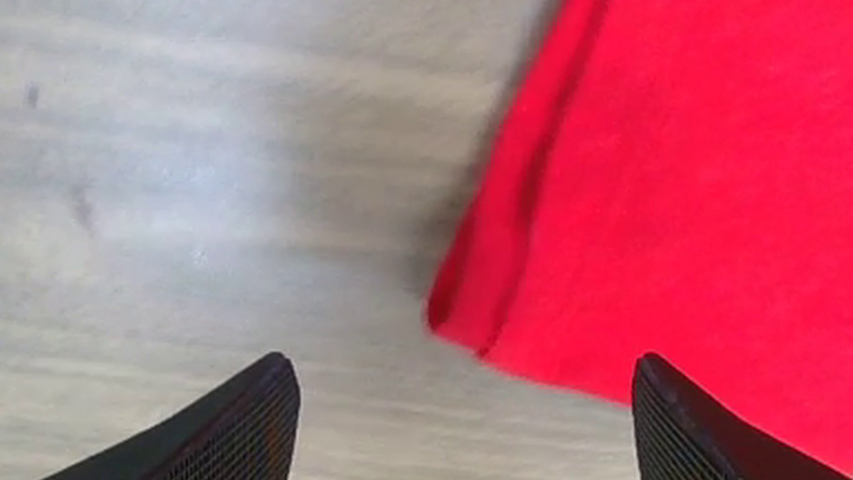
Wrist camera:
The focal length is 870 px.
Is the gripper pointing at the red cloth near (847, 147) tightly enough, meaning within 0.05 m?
No.
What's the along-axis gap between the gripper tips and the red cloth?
The approach depth from the fingertips to the red cloth is about 0.065 m.
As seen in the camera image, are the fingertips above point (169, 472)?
Yes.
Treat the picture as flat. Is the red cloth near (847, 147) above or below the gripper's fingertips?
The red cloth near (847, 147) appears above the gripper's fingertips in the picture.
